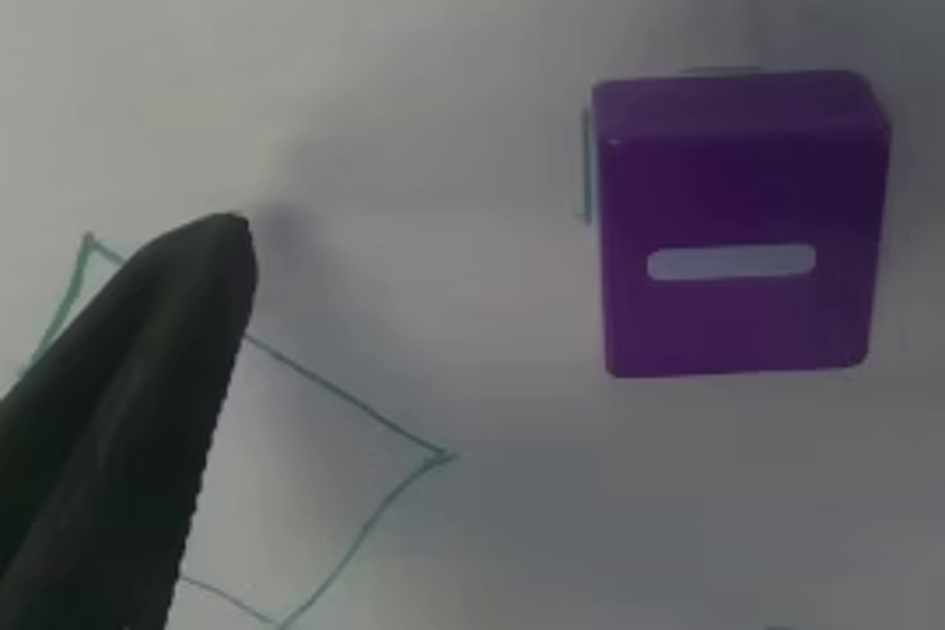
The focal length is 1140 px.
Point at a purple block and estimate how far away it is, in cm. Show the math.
Pixel: (740, 222)
Opposite edges: (737, 73), (748, 374)
Span in pixels = √((748 - 737)² + (374 - 73)²) = 301 px
Real span ≈ 3.3 cm
Distance from the camera = focal length × real span / span in pixels = 1140 × 3.3 / 301 = 12.5 cm
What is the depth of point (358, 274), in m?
0.137
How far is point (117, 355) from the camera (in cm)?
10.0
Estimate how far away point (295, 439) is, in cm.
15.1
